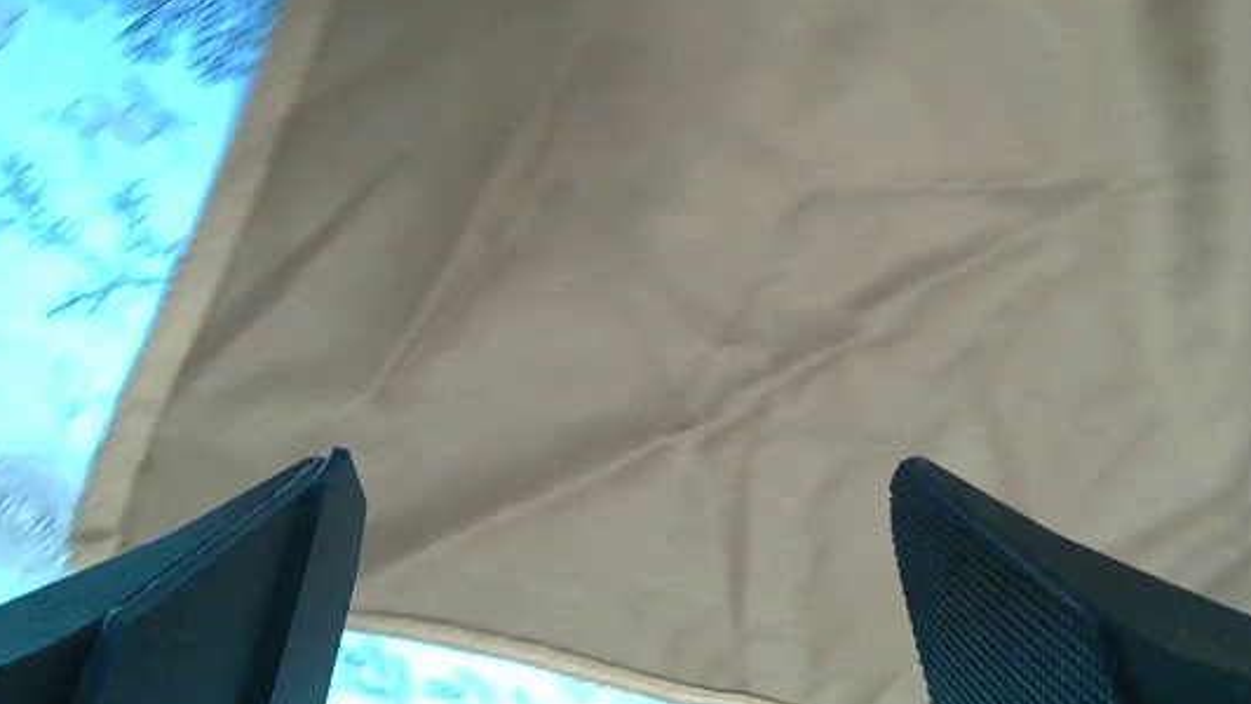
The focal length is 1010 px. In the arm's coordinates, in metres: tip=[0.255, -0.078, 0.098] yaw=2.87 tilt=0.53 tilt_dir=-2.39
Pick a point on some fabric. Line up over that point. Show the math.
Fabric: at (991, 118)
Spot straight below the gripper: (513, 277)
Error right in the picture ≈ 0.111 m
Error up in the picture ≈ 0.030 m
Picture right, in the arm's axes = (cos(yaw), sin(yaw)) = (cos(2.87), sin(2.87)) = (-0.963, 0.268)
Picture up, in the arm's axes = (-sin(yaw), cos(yaw)) = (-0.268, -0.963)
Move = error right × picture right + error up × picture up = 0.111 × (-0.963, 0.268) + 0.030 × (-0.268, -0.963) = (-0.115, 0.001) m
New position = tip + move = (0.255, -0.078) + (-0.115, 0.001) = (0.140, -0.077) m
Length of the move = √((-0.115)² + 0.001²) = 0.115 m
Already lined up (within 0.02 m)? 0.115 ≥ 0.02, so no
